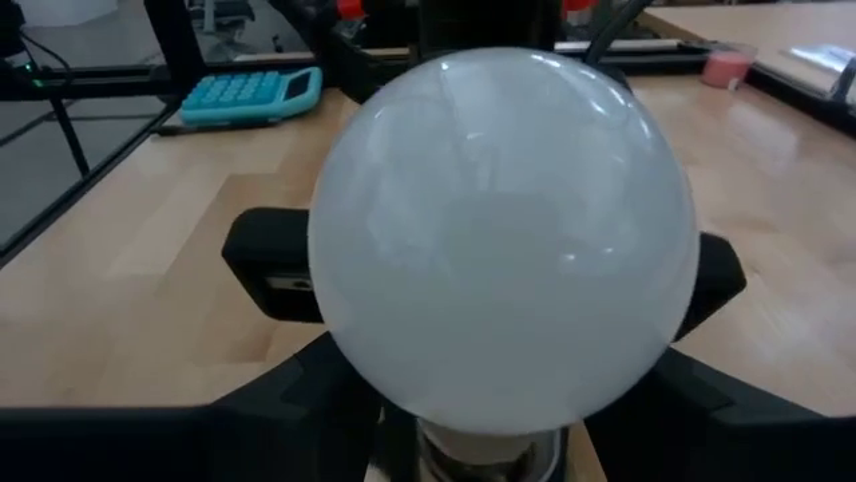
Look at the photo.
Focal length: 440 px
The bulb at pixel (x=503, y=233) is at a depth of 2.3 in.
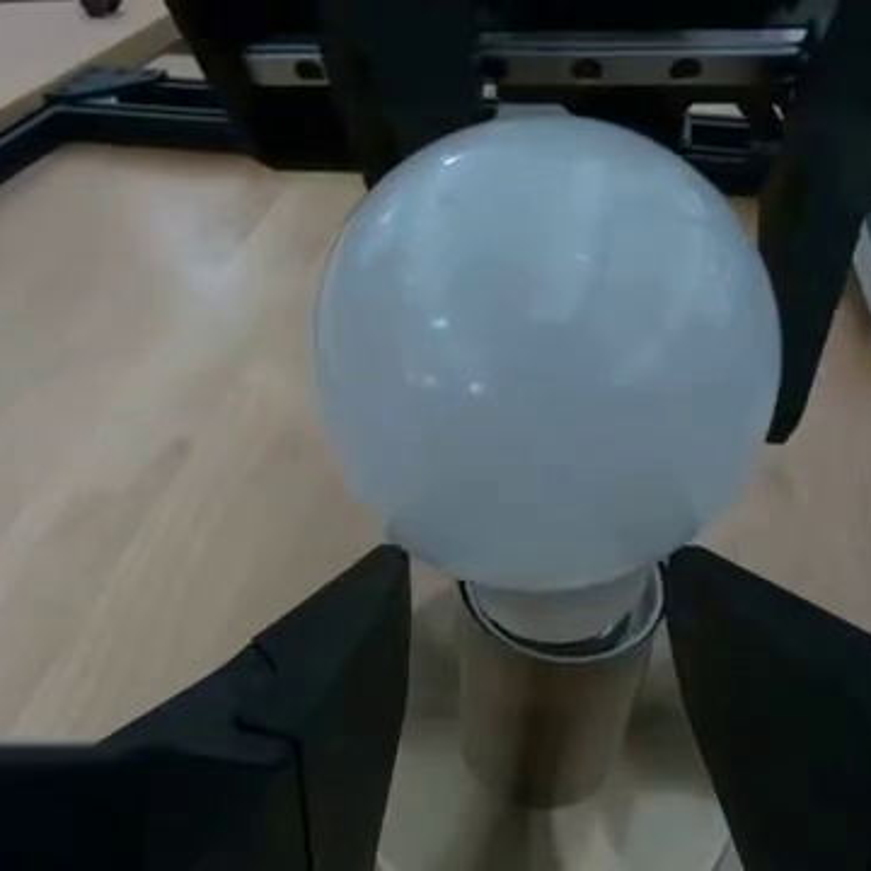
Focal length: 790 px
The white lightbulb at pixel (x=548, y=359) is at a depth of 3.3 in.
